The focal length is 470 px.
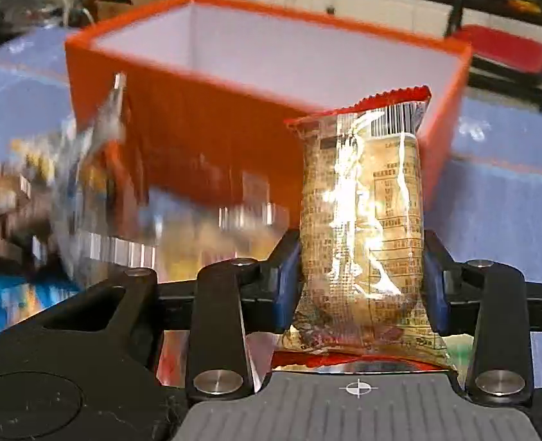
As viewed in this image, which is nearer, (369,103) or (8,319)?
(369,103)

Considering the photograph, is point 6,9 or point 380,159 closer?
point 380,159

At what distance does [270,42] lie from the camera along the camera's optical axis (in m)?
0.429

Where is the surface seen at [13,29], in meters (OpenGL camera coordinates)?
(-0.924, 0.591, -1.394)

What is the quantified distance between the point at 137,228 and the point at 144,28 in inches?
9.60

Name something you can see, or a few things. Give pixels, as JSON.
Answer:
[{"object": "clear-wrapped biscuit packet", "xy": [363, 223]}]

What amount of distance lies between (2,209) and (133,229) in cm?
9.6

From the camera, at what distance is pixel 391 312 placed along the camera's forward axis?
0.119 m

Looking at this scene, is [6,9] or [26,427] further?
[6,9]

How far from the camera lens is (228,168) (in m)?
0.309

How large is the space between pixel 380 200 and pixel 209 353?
76 millimetres

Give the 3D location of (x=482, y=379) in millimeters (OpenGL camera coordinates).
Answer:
(28, -24, -61)

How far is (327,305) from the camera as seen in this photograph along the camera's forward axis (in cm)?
12.3

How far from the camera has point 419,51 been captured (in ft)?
1.229

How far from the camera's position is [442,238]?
0.329 metres

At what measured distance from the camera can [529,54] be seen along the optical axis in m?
1.017

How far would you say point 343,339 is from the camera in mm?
125

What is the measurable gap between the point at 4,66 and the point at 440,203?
57.4cm
